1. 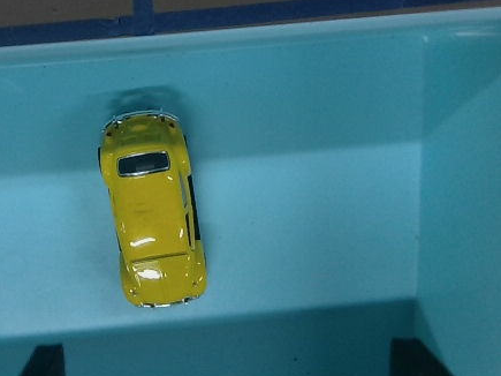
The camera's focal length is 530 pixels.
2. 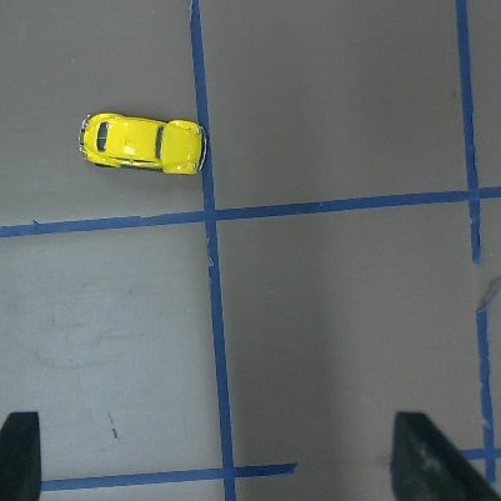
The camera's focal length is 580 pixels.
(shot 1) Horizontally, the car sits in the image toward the left.
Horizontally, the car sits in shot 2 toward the left.
